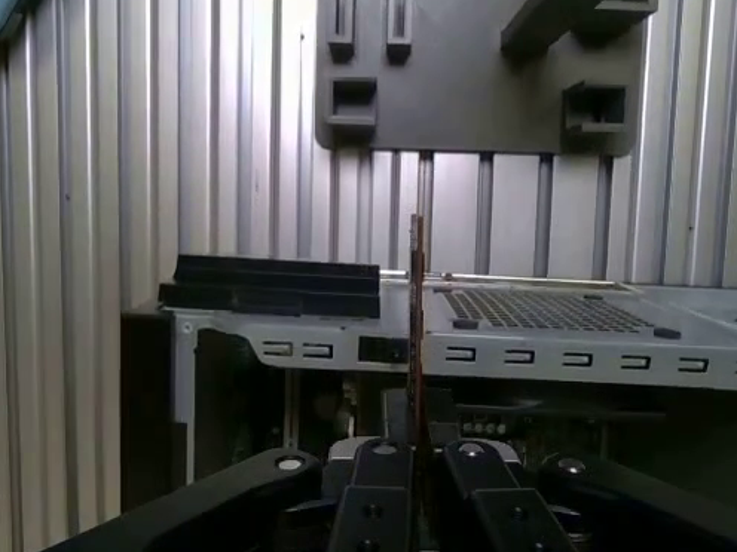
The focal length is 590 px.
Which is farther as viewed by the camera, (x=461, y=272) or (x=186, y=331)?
(x=461, y=272)

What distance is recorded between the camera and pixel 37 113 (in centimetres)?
37.8

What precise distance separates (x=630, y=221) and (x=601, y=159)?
46 mm

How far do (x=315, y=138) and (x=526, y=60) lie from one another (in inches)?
5.65

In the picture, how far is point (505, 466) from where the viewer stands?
0.115 m

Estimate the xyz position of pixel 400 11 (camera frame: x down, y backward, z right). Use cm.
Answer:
(-16.3, -35.4, 2.0)

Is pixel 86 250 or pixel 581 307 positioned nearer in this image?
pixel 581 307

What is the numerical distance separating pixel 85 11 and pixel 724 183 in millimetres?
431

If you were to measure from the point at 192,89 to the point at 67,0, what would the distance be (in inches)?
3.85

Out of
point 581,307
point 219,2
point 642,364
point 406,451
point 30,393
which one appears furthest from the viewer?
point 30,393

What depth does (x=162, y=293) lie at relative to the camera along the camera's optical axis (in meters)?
0.237

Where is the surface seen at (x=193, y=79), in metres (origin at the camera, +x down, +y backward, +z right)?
(-0.127, -0.375, -0.113)

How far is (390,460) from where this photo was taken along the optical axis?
0.386ft

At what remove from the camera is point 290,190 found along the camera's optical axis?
1.259 ft

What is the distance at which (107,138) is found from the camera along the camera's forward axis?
37.8 centimetres

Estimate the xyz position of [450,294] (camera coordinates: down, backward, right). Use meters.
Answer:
(0.010, -0.312, 0.044)

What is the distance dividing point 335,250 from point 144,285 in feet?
0.423

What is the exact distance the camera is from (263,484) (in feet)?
0.348

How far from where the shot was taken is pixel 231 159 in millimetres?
381

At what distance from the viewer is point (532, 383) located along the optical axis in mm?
239

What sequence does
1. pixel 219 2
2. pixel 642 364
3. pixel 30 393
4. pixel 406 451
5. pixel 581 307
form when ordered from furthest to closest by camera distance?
pixel 30 393, pixel 219 2, pixel 581 307, pixel 642 364, pixel 406 451

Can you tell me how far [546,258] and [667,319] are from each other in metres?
0.127

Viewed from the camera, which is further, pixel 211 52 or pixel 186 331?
pixel 211 52
